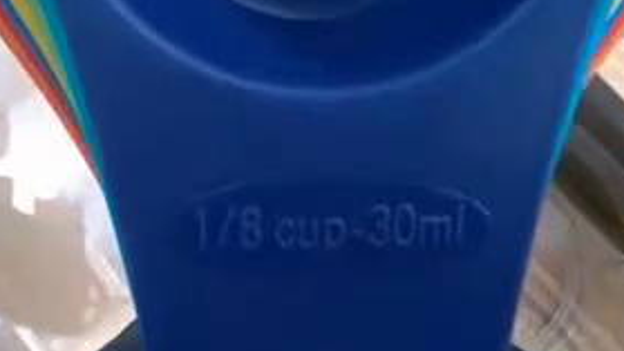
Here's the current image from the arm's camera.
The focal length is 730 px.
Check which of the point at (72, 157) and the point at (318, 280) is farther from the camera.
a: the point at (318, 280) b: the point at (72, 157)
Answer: b
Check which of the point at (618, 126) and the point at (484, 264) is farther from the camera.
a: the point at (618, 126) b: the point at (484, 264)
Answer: a
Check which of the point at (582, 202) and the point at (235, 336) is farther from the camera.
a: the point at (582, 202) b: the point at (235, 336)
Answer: a
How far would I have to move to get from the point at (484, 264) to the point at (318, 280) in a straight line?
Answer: 1.5 centimetres
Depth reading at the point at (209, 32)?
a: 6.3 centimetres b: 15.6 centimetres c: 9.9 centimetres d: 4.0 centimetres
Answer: a
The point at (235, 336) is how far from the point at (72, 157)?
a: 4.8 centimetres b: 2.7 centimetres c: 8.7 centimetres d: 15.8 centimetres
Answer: d
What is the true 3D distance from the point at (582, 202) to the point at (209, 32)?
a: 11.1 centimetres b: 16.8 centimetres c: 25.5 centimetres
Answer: b
